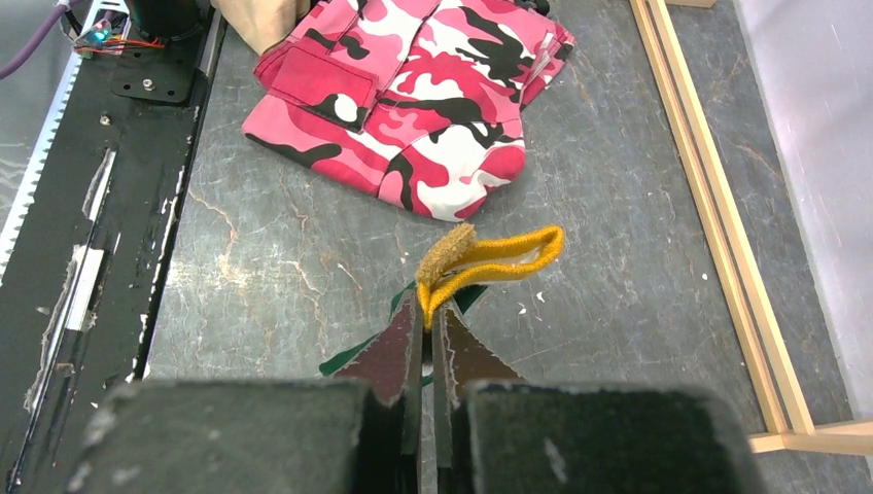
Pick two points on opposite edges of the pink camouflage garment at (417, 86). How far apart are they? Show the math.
Real size ≈ 26.0 cm
Endpoints: (290, 35), (521, 129)
Size in pixels = sqrt((521 - 290)^2 + (129 - 35)^2) = 249 px
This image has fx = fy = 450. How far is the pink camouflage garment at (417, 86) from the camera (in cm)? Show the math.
Depth = focal length * real size / size in pixels = 450 * 26.0 / 249 = 47.0 cm
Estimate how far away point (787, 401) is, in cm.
42.4
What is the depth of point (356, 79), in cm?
44.7
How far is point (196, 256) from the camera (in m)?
0.401
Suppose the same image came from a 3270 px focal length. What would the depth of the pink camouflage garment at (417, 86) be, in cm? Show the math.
Depth = focal length * real size / size in pixels = 3270 * 26.0 / 249 = 341.4 cm
